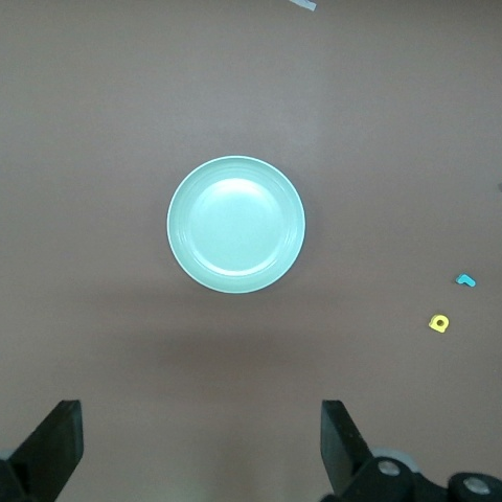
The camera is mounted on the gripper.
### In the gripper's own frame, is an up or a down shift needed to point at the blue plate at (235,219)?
Up

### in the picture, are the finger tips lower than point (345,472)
No

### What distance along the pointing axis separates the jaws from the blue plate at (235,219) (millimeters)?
Roughly 442 mm

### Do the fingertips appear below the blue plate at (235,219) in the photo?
Yes

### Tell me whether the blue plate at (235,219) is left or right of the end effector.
Right

